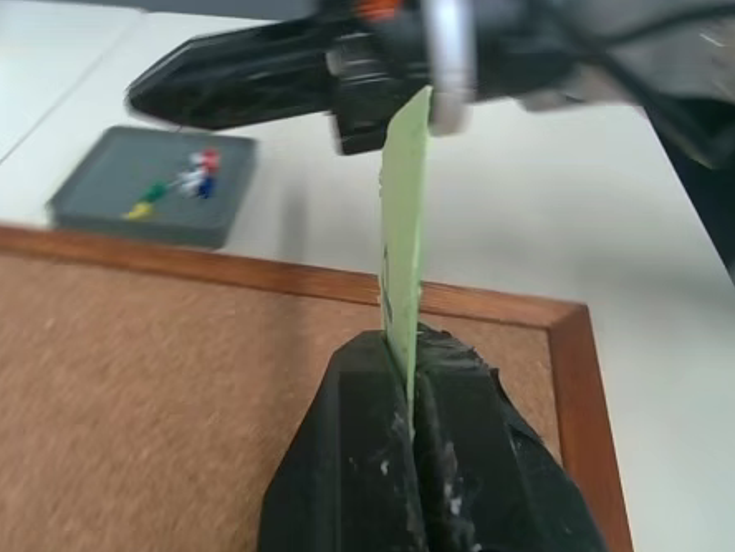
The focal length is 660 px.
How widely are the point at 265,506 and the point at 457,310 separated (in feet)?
0.722

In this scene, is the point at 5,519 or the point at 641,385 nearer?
the point at 5,519

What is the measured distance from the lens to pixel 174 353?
0.801 feet

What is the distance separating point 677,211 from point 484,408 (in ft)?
1.164

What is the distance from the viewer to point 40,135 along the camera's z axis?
0.393 metres

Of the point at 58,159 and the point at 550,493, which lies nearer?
the point at 550,493

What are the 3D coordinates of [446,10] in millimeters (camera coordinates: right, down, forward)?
(23, -78, 195)

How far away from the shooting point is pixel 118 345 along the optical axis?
0.245 meters

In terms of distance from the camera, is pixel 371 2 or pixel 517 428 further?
pixel 371 2

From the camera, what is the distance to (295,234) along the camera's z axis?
33.1 centimetres

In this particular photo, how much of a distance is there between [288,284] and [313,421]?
20.9 cm

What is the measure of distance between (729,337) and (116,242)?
0.915ft

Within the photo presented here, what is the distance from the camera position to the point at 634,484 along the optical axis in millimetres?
233

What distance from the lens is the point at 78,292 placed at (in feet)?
0.875

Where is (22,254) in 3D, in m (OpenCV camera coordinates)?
(-0.153, -0.009, 0.284)

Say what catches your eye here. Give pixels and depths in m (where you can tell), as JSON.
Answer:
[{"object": "note", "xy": [404, 227]}, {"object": "tray", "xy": [110, 199], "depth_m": 0.334}]

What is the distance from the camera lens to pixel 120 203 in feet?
1.090

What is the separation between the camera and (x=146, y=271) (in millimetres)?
279
